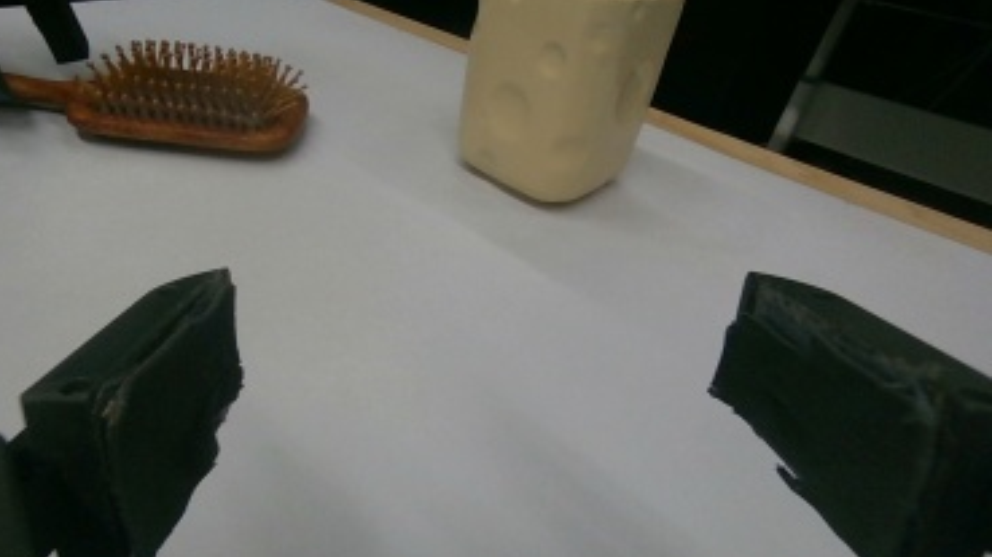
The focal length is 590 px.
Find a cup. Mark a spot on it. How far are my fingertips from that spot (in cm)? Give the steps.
Where the fingertips would meet: at (467, 302), depth ~ 11.2 cm
Cup: at (579, 14), depth ~ 25.5 cm
Forward = object depth - fingertip depth = 25.5 - 11.2 = 14.3 cm
Right of the fingertips ~ 6.0 cm
Down from the fingertips ~ -11.8 cm
Distance = sqrt(forward**2 + right**2 + down**2) = sqrt(14.3**2 + 6.0**2 + (-11.8)**2) = 19.5 cm
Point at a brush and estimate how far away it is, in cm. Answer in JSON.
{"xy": [189, 95], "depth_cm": 32.6}
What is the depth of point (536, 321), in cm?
24.4
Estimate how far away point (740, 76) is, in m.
1.50
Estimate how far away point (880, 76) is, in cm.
136.6
